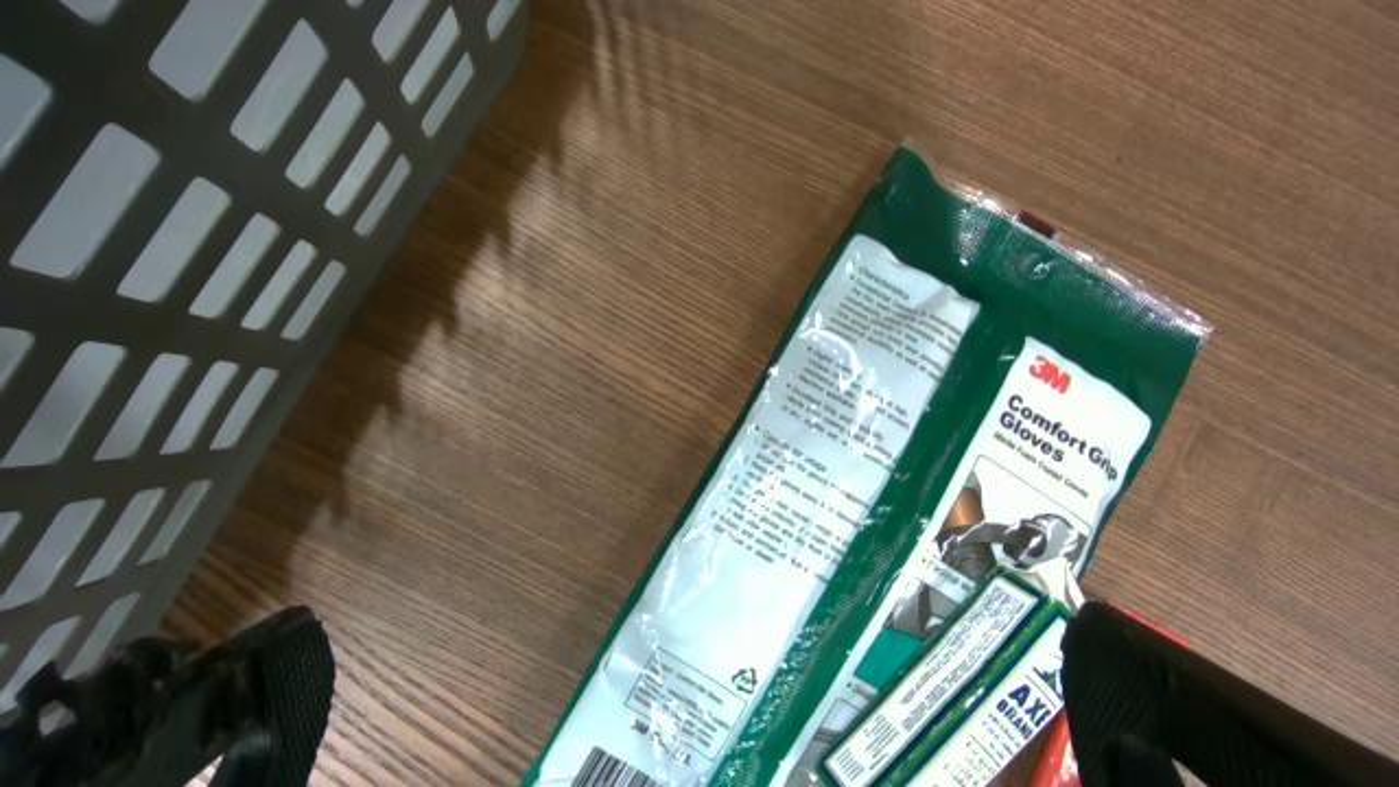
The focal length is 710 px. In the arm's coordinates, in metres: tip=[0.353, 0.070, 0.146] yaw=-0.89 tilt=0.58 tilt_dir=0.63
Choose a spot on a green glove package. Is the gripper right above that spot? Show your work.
Green glove package: at (945, 433)
Spot straight below the gripper: (686, 549)
Error right in the image ~ 0.087 m
Error up in the image ~ 0.039 m
Image right, in the arm's axes = (cos(yaw), sin(yaw)) = (cos(-0.89), sin(-0.89)) = (0.629, -0.777)
Image up, in the arm's axes = (-sin(yaw), cos(yaw)) = (0.777, 0.629)
Move = error right * image right + error up * image up = 0.087 * (0.629, -0.777) + 0.039 * (0.777, 0.629) = (0.085, -0.043) m
Goal = tip + move = (0.353, 0.070) + (0.085, -0.043) = (0.438, 0.027) m
Distance to move = sqrt(0.085**2 + (-0.043)**2) = 0.095 m
Lined up (within 0.02 m)? 0.095 >= 0.02, so no
